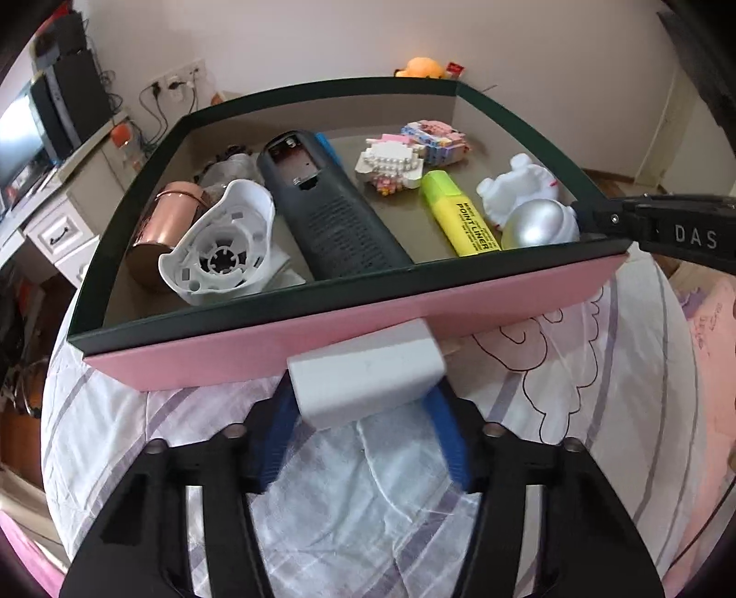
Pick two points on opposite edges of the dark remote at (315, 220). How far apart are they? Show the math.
True span: about 4.2 cm
Opposite edges: (293, 237), (358, 191)
Span in pixels = sqrt((358 - 293)^2 + (237 - 191)^2) = 80 px
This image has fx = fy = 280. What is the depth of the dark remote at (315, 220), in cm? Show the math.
Distance from the camera = focal length * true span / span in pixels = 280 * 4.2 / 80 = 14.7 cm
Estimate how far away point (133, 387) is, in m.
0.10
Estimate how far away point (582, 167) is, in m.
1.48
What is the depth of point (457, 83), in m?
0.21
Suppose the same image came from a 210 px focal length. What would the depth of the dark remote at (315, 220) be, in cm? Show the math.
Distance from the camera = focal length * true span / span in pixels = 210 * 4.2 / 80 = 11.0 cm
